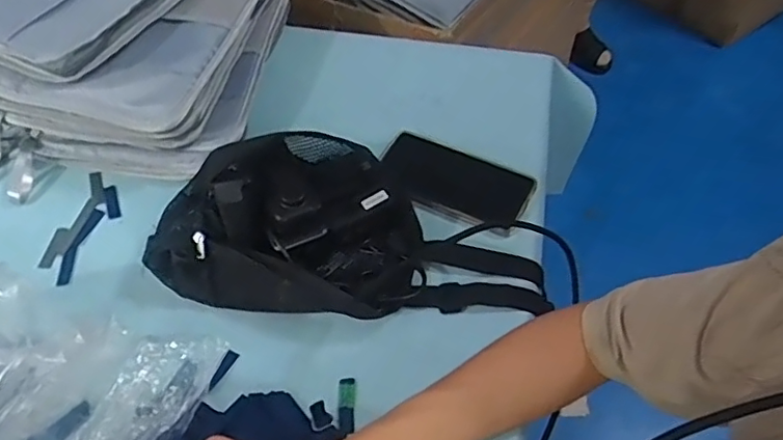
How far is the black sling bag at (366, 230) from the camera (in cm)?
56.7
